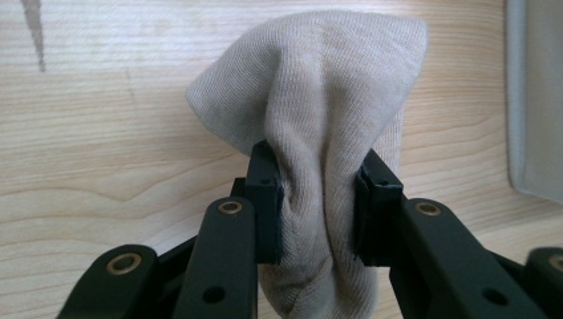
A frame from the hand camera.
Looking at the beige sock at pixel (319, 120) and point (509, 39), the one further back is point (509, 39).
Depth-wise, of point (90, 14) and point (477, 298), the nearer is point (477, 298).
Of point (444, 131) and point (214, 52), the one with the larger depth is point (444, 131).
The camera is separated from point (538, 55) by 7 in.
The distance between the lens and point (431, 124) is 7 in.
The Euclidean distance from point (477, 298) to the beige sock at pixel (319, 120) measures 2 in.
